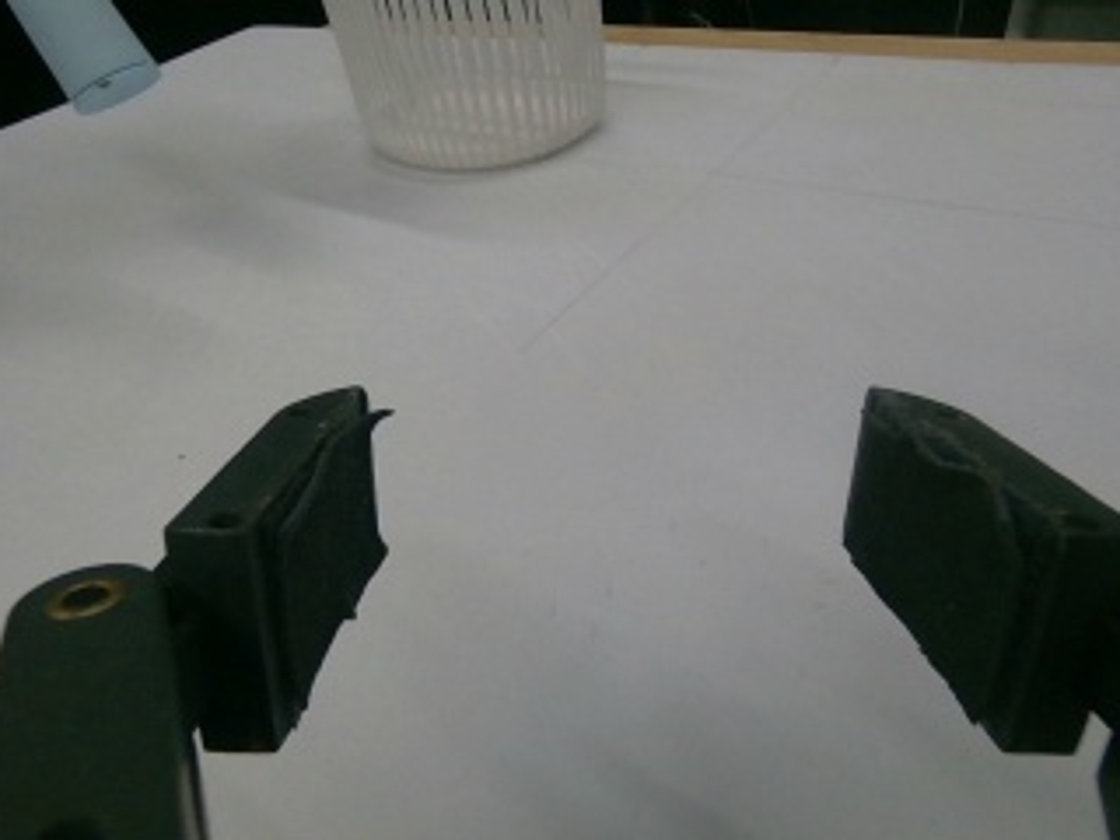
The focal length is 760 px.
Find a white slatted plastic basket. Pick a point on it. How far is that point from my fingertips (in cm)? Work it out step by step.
Where the fingertips would meet: pixel (611, 478), depth ≈ 11.2 cm
White slatted plastic basket: pixel (474, 71), depth ≈ 31.5 cm
Ahead = object depth - fingertip depth = 31.5 - 11.2 = 20.3 cm
Right of the fingertips ≈ -4.0 cm
Down from the fingertips ≈ -15.4 cm
Straight-line distance = sqrt(ahead^2 + right^2 + down^2) = sqrt(20.3^2 + (-4.0)^2 + (-15.4)^2) = 25.8 cm
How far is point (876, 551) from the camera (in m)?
0.097
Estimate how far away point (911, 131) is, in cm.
31.5
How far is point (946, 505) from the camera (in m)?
0.083
